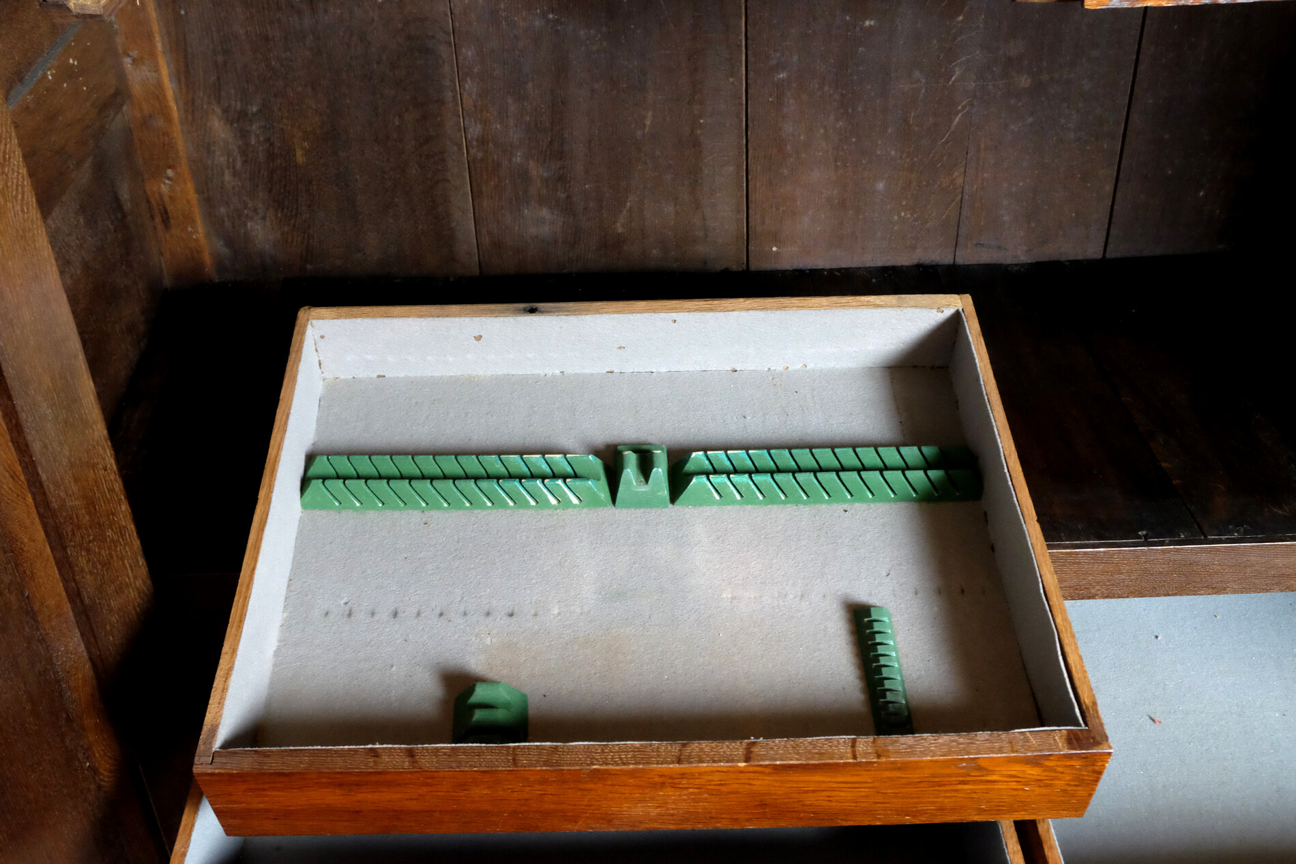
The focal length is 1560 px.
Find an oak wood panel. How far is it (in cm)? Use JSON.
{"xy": [651, 797], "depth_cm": 73.1}
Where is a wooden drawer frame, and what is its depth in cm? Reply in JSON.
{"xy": [655, 768], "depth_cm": 71.6}
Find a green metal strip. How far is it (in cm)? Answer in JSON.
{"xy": [826, 476], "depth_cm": 85.1}
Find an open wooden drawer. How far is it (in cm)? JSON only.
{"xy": [643, 593], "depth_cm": 81.2}
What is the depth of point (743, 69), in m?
1.101
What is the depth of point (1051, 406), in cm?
104.9
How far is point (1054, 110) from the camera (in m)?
1.123
